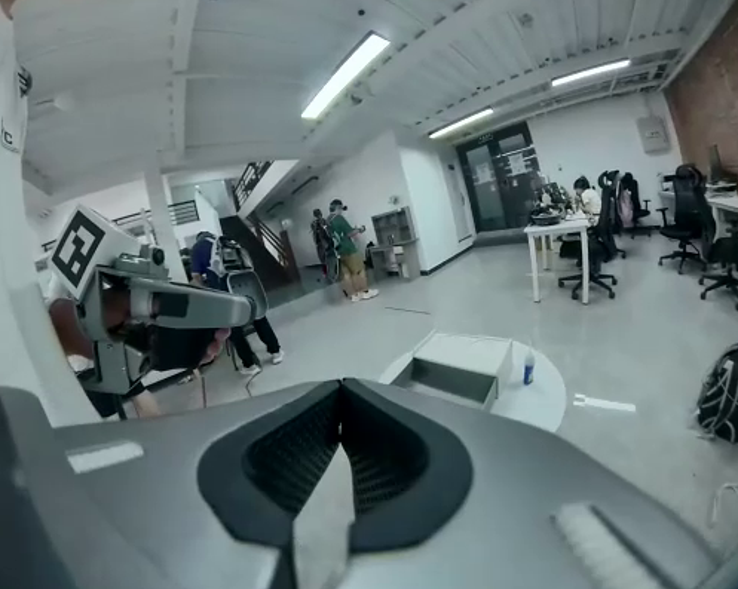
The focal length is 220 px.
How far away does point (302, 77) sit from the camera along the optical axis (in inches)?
63.25

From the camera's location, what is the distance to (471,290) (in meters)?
2.906

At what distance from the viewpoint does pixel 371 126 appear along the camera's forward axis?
331.0 centimetres

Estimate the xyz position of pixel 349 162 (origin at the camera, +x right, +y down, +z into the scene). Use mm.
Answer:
(-358, -2708, 4116)

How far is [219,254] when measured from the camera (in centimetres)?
167.7

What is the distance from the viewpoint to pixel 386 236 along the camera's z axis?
413.5 centimetres

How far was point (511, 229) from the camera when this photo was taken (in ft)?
15.127

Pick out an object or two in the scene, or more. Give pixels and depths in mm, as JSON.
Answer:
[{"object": "box", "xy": [456, 376], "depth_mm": 576}]

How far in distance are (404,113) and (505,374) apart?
13.465 ft

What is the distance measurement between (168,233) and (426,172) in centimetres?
440.2

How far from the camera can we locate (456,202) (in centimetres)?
465.8

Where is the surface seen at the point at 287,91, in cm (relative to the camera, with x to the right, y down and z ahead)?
(-85.5, -222.5, 177.7)

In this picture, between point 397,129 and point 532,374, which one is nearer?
point 532,374

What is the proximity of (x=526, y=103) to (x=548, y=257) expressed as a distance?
2.707m

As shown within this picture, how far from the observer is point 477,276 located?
3304 millimetres

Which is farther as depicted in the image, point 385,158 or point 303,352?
point 385,158

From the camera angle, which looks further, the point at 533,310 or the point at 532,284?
the point at 532,284

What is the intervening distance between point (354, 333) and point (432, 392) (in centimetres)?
195.5
